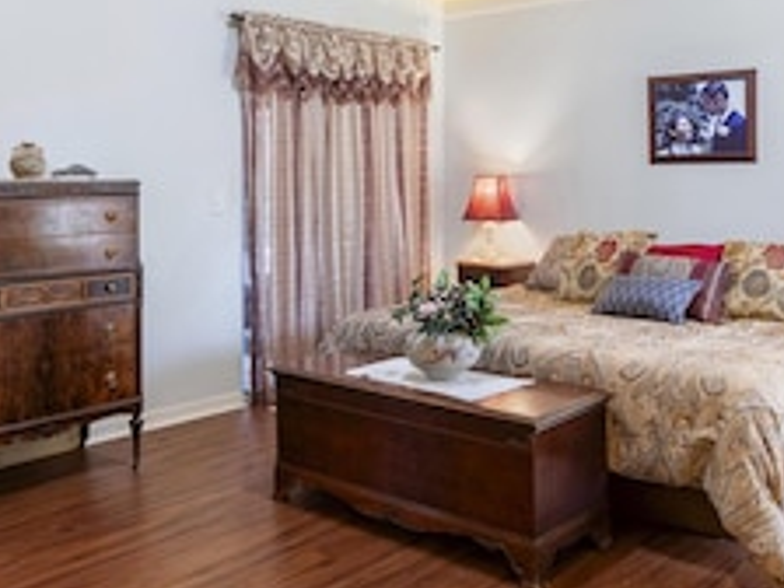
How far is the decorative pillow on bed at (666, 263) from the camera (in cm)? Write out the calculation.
Endpoints: (629, 262), (706, 269)
True size ≈ 38.6 cm
Size in pixels = sqrt((706 - 629)^2 + (269 - 262)^2) = 77 px
Focal length ≈ 950 px
Depth = focal length * true size / size in pixels = 950 * 38.6 / 77 = 476.2 cm
